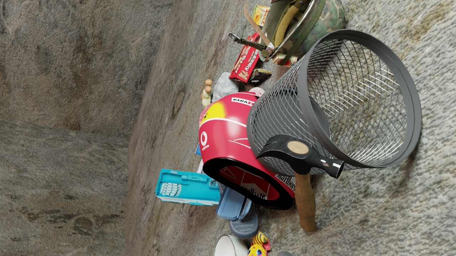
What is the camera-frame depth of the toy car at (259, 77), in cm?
101.2
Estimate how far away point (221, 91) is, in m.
1.120
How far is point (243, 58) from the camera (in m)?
1.023
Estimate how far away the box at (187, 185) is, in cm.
108.1
